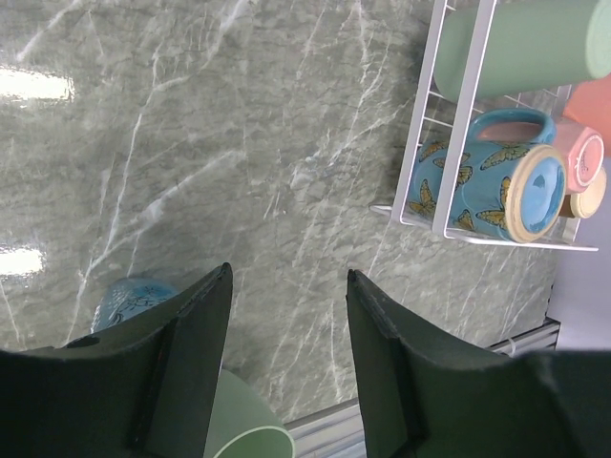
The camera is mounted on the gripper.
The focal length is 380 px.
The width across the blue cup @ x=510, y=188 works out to 0.088 m.
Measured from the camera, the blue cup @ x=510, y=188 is 0.289 m away.
